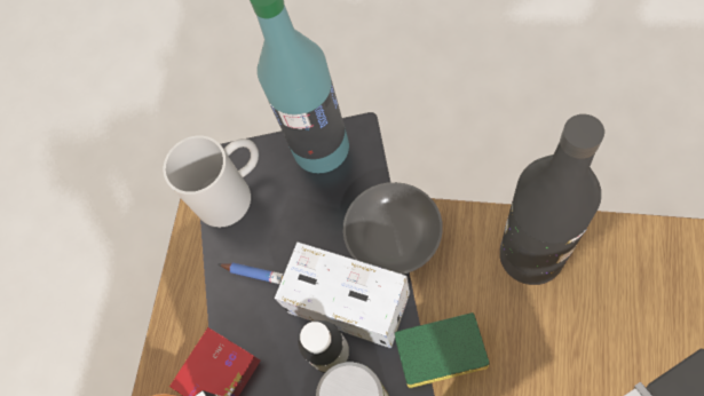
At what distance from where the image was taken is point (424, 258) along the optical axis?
76.6 cm

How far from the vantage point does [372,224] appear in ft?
2.647

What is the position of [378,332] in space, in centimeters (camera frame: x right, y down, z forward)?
(2.8, 14.3, 68.1)

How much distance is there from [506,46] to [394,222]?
1.069m

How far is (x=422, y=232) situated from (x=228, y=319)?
263 millimetres

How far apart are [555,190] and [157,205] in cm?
129.9

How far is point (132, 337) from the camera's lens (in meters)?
1.531

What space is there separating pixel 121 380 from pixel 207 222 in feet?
2.791

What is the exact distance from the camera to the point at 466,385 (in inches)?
28.38

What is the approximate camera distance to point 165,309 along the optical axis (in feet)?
2.630

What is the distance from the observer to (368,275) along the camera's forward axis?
707 mm

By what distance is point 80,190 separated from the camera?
67.38 inches

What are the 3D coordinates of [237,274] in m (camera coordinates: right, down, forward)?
(-0.143, 0.096, 0.801)

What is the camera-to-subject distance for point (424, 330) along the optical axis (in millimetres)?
723
